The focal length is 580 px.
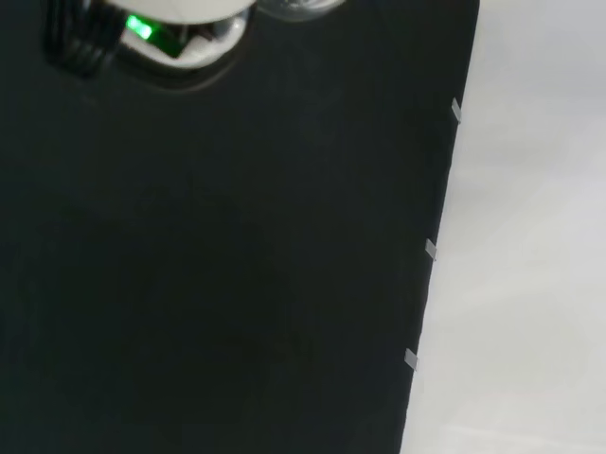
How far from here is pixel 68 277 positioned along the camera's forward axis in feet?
1.153

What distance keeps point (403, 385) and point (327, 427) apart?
20.2 centimetres

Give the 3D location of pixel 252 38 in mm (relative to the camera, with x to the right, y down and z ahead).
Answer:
(-46, -164, 500)

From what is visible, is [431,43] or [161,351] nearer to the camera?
[161,351]

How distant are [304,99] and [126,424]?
33.6cm

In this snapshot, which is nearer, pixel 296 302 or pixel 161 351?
pixel 161 351

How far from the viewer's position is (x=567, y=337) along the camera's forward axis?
71.8cm

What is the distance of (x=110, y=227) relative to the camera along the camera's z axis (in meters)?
0.376

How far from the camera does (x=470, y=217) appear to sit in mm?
868

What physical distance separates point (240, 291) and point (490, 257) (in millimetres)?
460

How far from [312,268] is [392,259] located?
0.194 metres

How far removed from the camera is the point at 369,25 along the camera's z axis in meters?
0.687

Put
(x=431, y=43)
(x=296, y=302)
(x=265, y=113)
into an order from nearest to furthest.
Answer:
1. (x=265, y=113)
2. (x=296, y=302)
3. (x=431, y=43)

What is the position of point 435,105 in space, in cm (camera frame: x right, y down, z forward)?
(19.4, -18.4, 87.1)

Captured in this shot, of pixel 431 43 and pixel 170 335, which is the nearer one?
pixel 170 335

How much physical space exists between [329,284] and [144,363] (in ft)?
0.831

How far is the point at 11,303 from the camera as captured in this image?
32.2 centimetres

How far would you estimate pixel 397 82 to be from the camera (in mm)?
756

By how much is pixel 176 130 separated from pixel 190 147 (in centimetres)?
1.8

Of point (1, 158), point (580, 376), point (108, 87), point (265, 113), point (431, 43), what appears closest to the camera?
point (1, 158)

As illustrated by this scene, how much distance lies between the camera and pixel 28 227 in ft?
1.081

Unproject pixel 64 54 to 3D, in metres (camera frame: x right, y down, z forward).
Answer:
(-0.138, -0.100, 0.336)

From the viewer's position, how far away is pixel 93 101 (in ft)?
1.199
